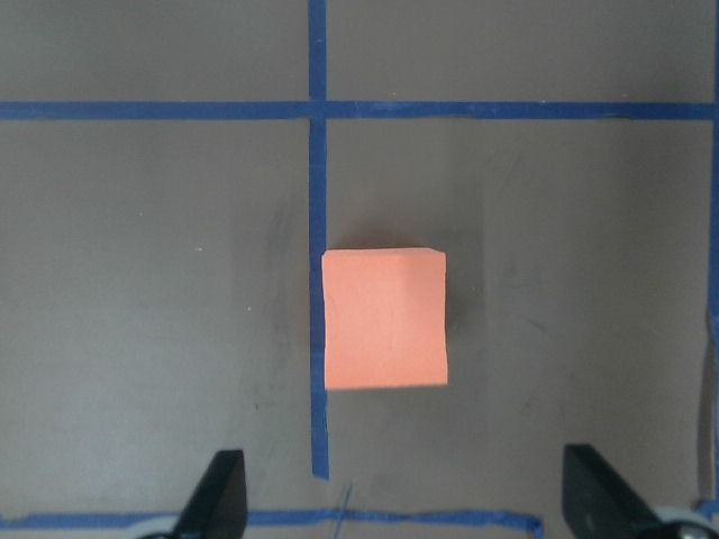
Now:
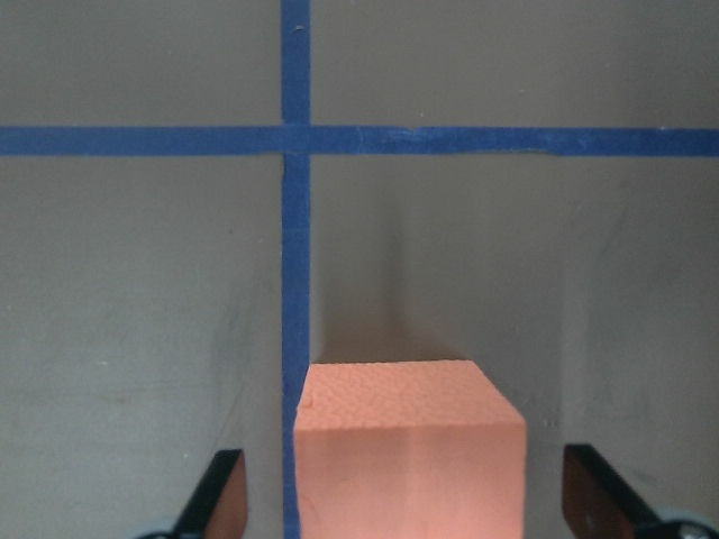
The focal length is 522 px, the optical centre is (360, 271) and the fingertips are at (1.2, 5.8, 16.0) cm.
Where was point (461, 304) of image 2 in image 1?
[420, 213]
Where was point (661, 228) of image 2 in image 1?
[542, 164]
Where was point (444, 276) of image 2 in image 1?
[409, 195]
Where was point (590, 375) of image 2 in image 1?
[501, 258]
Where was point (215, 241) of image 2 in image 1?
[267, 173]
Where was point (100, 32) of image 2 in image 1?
[198, 42]
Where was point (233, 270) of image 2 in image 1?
[279, 191]
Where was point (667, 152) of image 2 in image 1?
[546, 116]
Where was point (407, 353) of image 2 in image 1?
[387, 243]
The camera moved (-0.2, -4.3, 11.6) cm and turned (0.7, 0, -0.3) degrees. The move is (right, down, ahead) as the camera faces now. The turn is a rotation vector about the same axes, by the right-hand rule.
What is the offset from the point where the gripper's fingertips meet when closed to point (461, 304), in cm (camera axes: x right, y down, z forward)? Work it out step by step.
Match in image 1: (420, 213)
Lens distortion: small
Without the rotation = (420, 213) rotated by (-0.7, 0, 0.3) degrees = (420, 220)
Parallax in y = 220 - 304 = -84 px
Pixels from centre = 220 - 271 = -51 px
Depth = (focal length * move down - pixels from centre * move ahead) / parallax = (522 * (-4.3) - (-51) * 11.6) / (-84) = (-2244.6 - (-591.6)) / (-84) = -1653 / (-84) = 19.7 cm
Right of the camera = (x - centre x) * depth / focal length = (461 - 360) * 19.7 / 522 = 3.8 cm
Down from the camera = (y - centre y) * depth / focal length = (304 - 271) * 19.7 / 522 = 1.2 cm
From the fingertips = (right, down, depth) - fingertips = (3.8, 1.2, 19.7) - (1.2, 5.8, 16.0) = (2.6, -4.6, 3.7) cm
Would the fingertips close on that exact spot? no
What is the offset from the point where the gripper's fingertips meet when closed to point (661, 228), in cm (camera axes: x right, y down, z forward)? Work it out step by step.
Match in image 1: (542, 164)
Lens distortion: small
Without the rotation = (542, 164) rotated by (-0.7, 0, 0.3) degrees = (542, 172)
Parallax in x = 542 - 661 = -119 px
Pixels from centre = 542 - 360 = 182 px
Depth = (focal length * move right - pixels from centre * move ahead) / parallax = (522 * (-0.2) - 182 * 11.6) / (-119) = (-104.4 - 2111.2) / (-119) = -2215.6 / (-119) = 18.6 cm
Right of the camera = (x - centre x) * depth / focal length = (661 - 360) * 18.6 / 522 = 10.7 cm
Down from the camera = (y - centre y) * depth / focal length = (228 - 271) * 18.6 / 522 = -1.5 cm
From the fingertips = (right, down, depth) - fingertips = (10.7, -1.5, 18.6) - (1.2, 5.8, 16.0) = (9.5, -7.3, 2.6) cm
Would the fingertips close on that exact spot? no
